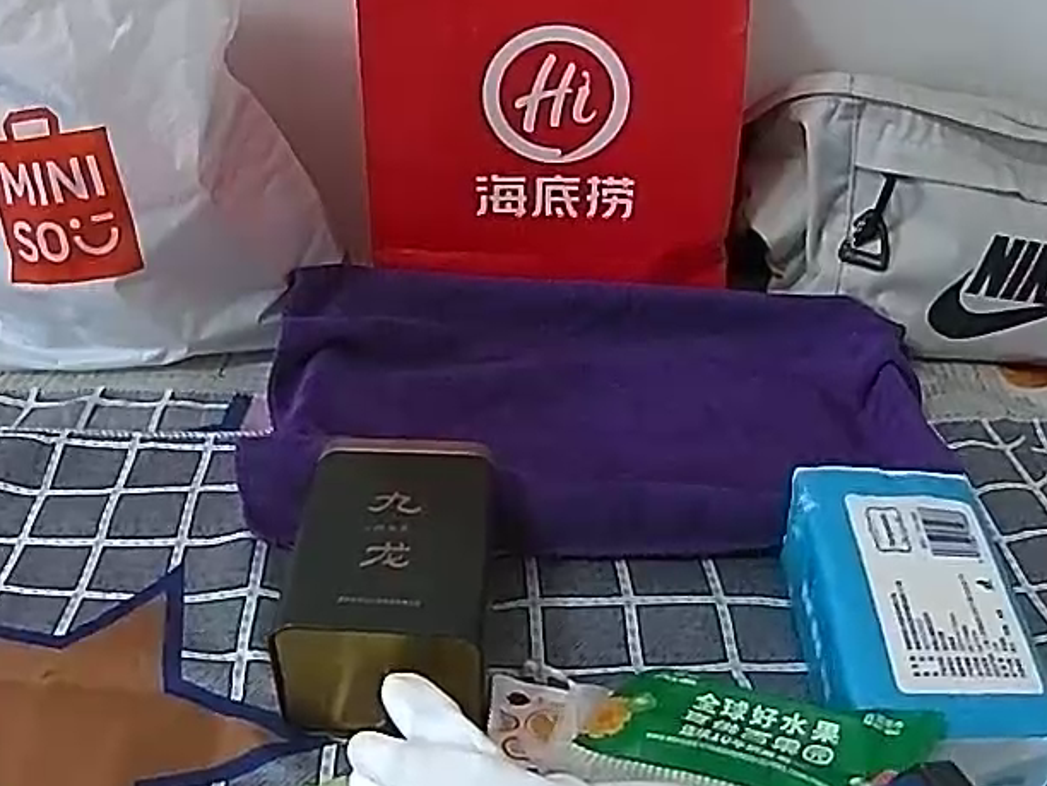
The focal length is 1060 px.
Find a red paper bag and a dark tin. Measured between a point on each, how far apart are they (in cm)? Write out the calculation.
Red paper bag: pixel (551, 69), depth ≈ 57.5 cm
Dark tin: pixel (389, 591), depth ≈ 39.2 cm
Gap across the image ≈ 28.9 cm
Depth gap = 57.5 - 39.2 = 18.3 cm
Distance = sqrt(gap across the image^2 + depth gap^2) = sqrt(28.9^2 + 18.3^2) = 34.2 cm
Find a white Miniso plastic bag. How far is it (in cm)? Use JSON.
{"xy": [81, 103], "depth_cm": 50.0}
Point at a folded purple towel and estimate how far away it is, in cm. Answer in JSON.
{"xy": [594, 403], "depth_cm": 59.8}
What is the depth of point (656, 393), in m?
0.61
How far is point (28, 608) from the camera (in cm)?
46.5
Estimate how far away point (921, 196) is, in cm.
60.2
